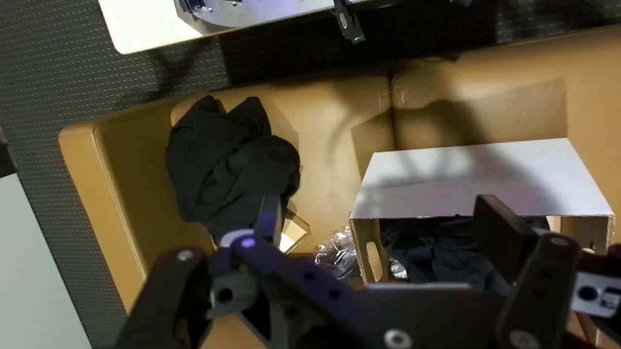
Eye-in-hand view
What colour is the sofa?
The sofa is tan.
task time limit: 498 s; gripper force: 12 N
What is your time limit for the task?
498 seconds
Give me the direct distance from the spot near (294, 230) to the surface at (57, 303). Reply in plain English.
The vector from the spot near (294, 230) to the surface at (57, 303) has a length of 1.75 m.
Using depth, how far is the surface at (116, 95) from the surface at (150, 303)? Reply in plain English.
The distance of the surface at (116, 95) from the surface at (150, 303) is about 1.64 m.
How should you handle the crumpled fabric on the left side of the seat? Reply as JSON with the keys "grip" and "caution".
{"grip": "pinch a raised fold near the top and lift slowly", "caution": "avoid dragging along the small items lying beside it"}
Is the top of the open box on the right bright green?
No, the top of that box is white or pale grey.
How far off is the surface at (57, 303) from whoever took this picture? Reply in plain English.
In this image, the depth of the surface at (57, 303) is roughly 1.92 m.
